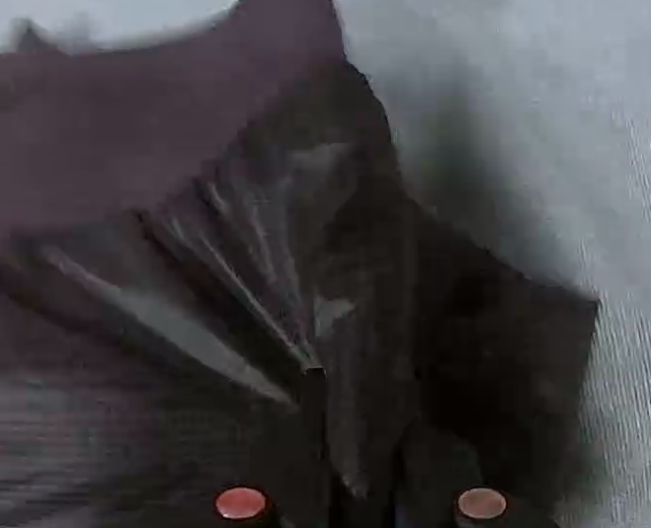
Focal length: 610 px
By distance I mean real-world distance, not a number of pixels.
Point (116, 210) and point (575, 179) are 5.2 in apart.
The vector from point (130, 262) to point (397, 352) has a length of 3.2 in.
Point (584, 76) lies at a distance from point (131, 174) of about 5.7 in.
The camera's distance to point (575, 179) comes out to 6.4 in.
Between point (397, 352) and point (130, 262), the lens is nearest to point (397, 352).
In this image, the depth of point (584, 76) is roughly 7.0 in.
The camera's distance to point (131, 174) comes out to 6.7 in.
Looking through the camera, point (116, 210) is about 6.5 in away.
